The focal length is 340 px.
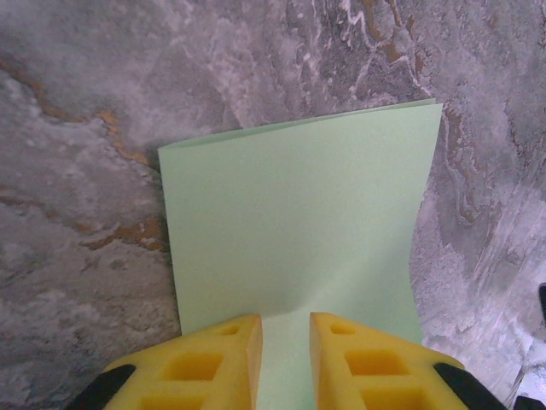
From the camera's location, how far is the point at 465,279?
0.201 meters

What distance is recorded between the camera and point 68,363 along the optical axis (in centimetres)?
6.2

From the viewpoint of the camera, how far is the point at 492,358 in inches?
13.70

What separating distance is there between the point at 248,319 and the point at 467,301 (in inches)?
7.57

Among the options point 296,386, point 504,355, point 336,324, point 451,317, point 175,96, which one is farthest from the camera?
point 504,355

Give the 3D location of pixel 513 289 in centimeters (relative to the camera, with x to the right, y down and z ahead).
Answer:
(21.6, 7.7, 30.3)

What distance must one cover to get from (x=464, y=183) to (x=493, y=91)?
4.1 cm

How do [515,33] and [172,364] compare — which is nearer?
[172,364]

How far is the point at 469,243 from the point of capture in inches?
7.26

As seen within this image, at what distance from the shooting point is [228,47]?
2.46 inches

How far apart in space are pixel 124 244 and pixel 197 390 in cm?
2.9

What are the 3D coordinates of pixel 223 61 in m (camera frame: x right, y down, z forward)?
(-0.010, -0.027, 0.063)

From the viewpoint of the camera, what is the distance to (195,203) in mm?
67

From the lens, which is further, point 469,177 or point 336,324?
point 469,177

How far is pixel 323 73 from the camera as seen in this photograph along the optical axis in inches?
3.12

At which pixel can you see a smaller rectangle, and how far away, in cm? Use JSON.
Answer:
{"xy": [299, 231], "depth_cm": 8.8}

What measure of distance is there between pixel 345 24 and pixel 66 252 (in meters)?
0.076

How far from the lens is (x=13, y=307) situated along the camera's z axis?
54 millimetres
